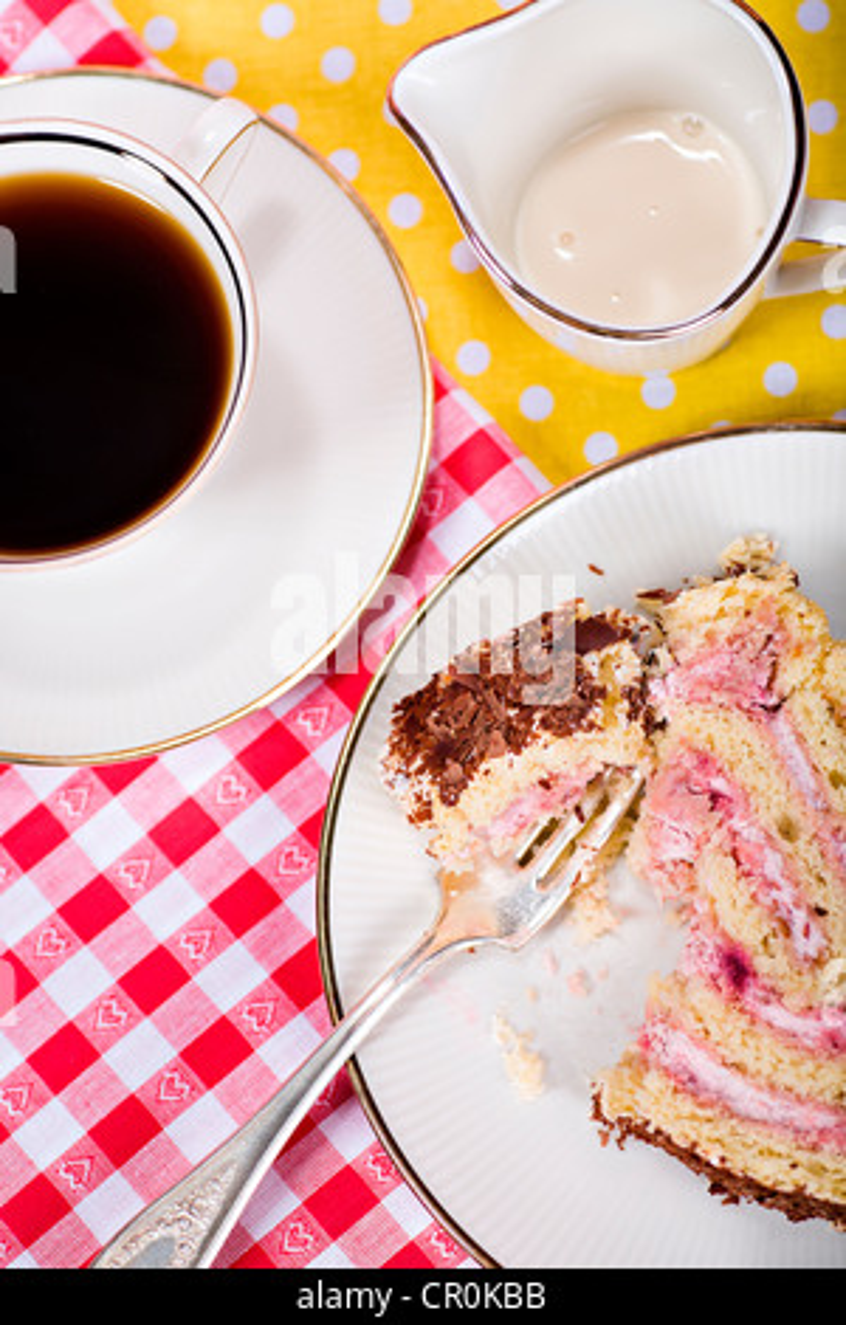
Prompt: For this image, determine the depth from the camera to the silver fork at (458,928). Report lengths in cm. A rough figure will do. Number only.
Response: 44

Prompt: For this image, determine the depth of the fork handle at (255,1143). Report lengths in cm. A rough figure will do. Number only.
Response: 44

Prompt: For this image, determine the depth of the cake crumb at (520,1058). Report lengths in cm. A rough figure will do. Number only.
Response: 44

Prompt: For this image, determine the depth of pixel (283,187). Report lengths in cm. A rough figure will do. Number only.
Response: 45

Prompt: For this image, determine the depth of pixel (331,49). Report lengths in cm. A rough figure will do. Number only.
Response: 47

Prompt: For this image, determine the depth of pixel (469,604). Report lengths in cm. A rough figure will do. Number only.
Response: 44

